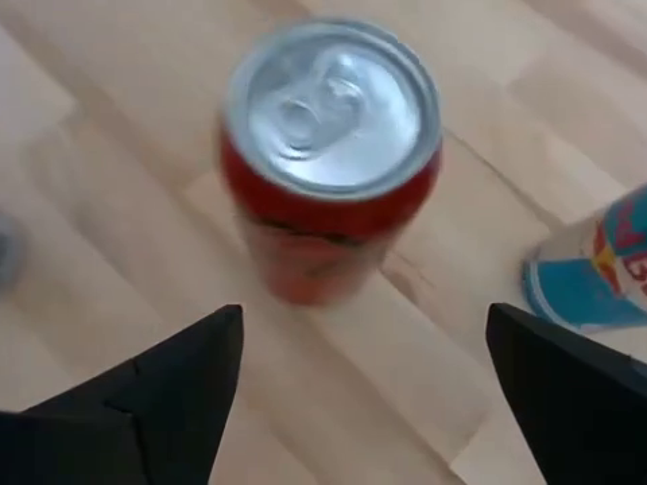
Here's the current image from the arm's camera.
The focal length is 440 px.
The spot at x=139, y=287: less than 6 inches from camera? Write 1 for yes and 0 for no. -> 0
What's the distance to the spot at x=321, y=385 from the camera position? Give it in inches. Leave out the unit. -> 8.2
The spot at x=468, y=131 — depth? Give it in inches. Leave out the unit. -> 10.0
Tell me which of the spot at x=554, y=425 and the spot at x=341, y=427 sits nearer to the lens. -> spot at x=554, y=425
